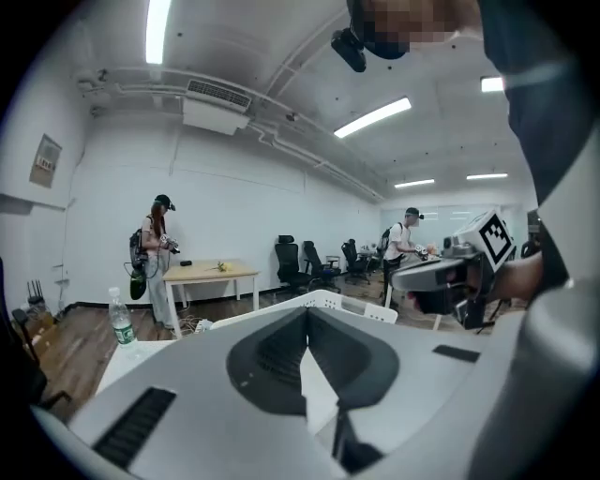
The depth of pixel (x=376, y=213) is 5.42 metres.
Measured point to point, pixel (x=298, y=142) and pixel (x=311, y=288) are 3.21 metres apart.
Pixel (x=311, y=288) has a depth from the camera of 3.03 metres.
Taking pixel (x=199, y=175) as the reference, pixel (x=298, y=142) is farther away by 0.87 metres.
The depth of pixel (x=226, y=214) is 2.16 metres.
